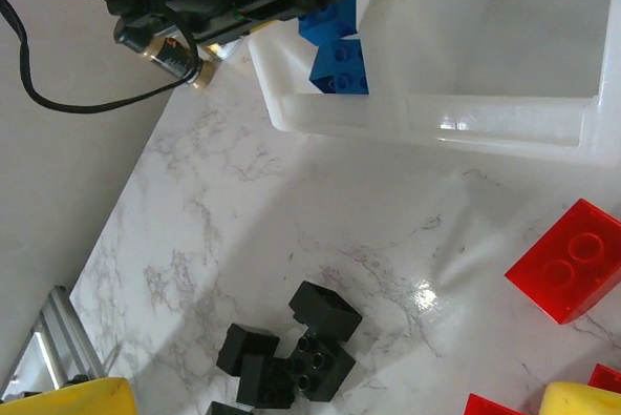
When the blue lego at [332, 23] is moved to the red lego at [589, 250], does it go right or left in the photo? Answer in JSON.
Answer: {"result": "right"}
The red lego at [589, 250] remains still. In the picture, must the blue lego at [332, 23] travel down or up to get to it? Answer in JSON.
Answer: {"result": "down"}
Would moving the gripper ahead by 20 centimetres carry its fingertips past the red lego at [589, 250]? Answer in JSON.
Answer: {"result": true}
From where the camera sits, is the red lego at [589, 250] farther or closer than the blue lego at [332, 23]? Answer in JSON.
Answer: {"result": "closer"}
